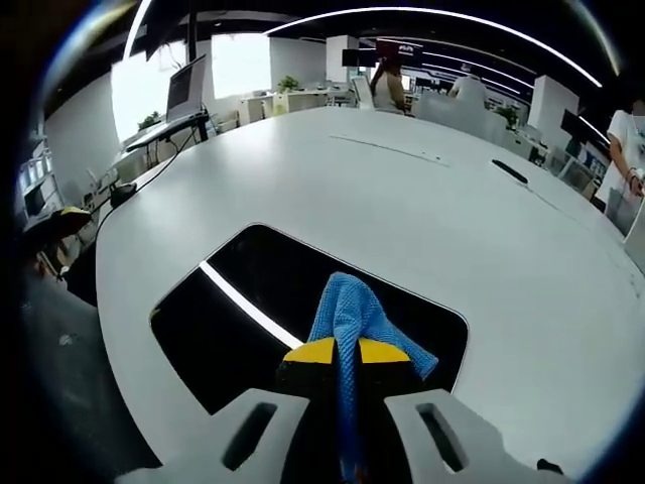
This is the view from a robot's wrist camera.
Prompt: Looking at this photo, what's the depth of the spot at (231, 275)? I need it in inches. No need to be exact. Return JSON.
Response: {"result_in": 7}

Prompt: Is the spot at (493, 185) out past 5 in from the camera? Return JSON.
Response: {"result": true}

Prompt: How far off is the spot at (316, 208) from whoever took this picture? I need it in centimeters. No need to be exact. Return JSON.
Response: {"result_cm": 25}

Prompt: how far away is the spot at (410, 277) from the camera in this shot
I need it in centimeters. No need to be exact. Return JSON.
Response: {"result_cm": 17}

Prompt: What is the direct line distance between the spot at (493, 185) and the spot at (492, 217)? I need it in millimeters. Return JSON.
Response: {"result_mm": 149}

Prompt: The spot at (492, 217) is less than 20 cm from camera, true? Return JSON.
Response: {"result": false}

